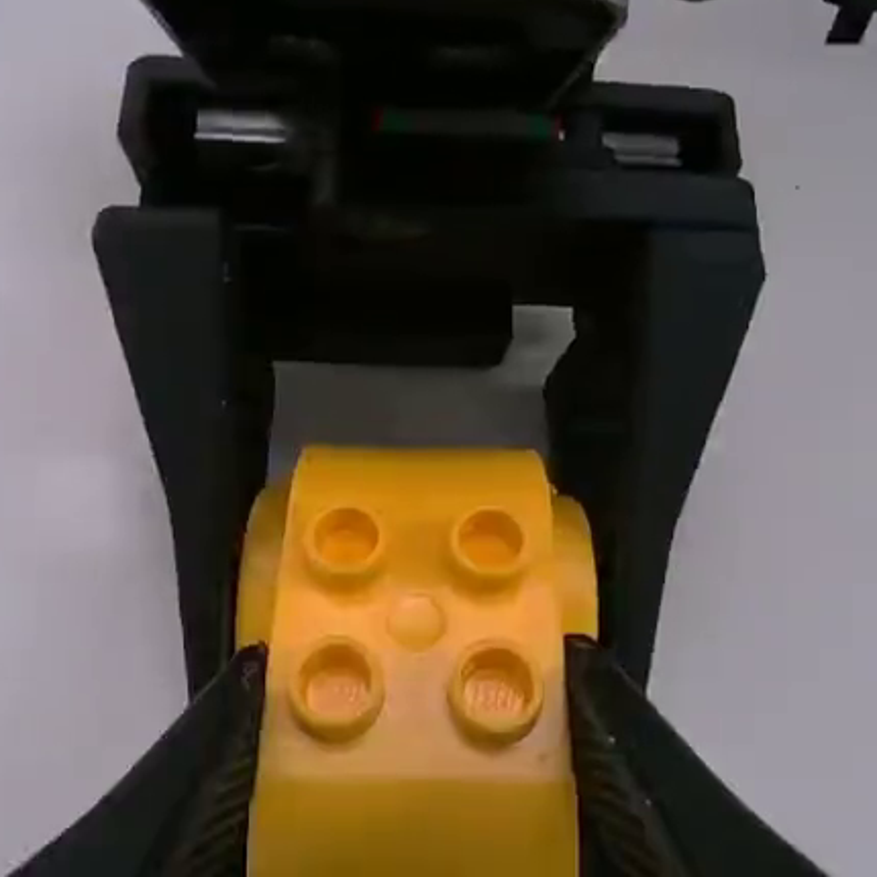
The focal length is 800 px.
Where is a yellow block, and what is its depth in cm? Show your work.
Location: (417, 582)
Endpoints: (270, 662), (561, 662)
Apparent size = 561 - 270 = 291 px
Real size ≈ 3.1 cm
Depth = focal length * real size / apparent size = 800 * 3.1 / 291 = 8.5 cm
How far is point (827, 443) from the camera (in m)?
0.179
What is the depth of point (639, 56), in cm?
28.7
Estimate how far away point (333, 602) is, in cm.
8.9
